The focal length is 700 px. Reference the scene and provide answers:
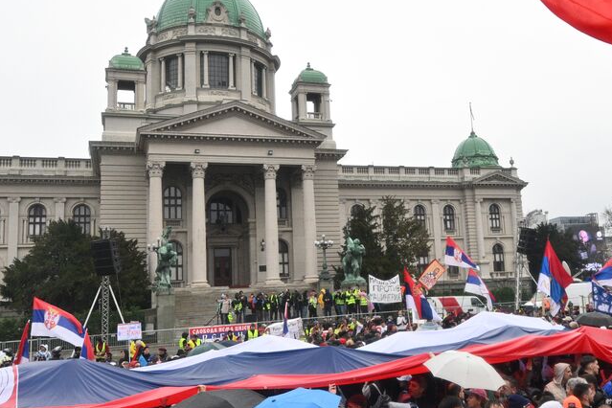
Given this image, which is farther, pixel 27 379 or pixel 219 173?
pixel 219 173

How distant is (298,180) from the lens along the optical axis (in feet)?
168

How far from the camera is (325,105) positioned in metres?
57.8

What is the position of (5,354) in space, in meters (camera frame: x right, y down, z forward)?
(-10.05, 5.10, 24.87)

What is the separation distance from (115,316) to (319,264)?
17.2 m

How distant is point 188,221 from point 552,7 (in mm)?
46531

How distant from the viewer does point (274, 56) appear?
5901cm

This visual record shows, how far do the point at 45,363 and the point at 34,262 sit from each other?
33.4 m

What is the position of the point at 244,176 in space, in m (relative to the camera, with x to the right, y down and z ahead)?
(-4.30, -1.98, 51.49)

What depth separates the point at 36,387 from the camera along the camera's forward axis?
9.17 m

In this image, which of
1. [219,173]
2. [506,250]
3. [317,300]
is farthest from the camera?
[506,250]

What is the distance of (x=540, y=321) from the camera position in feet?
45.5

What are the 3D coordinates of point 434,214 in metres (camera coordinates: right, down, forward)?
(11.56, 0.91, 61.58)

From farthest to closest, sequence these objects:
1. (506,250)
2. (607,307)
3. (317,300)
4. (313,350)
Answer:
1. (506,250)
2. (317,300)
3. (607,307)
4. (313,350)

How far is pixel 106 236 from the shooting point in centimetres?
3666

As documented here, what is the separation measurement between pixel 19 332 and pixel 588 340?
104 ft

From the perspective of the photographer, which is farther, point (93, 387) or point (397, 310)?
point (397, 310)

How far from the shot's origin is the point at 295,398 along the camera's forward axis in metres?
6.64

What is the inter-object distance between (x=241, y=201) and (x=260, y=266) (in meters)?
5.28

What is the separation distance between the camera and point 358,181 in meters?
59.9

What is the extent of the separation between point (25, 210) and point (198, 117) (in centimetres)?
1573

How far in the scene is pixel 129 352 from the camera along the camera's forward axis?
2299 centimetres

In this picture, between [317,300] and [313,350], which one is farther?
[317,300]
